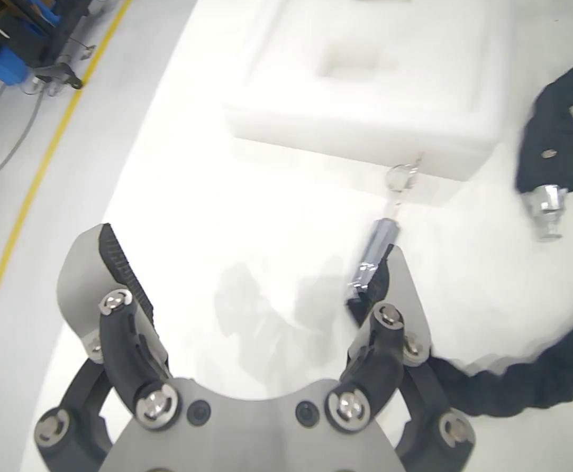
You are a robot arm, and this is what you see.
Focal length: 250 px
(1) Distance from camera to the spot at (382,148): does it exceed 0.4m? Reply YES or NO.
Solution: NO
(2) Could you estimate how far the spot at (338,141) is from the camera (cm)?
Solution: 19.9cm
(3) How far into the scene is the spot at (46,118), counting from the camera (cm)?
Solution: 142.8cm
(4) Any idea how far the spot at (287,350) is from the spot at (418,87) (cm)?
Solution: 20.6cm
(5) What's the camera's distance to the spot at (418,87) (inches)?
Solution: 7.2in
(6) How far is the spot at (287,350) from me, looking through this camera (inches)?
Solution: 7.1in
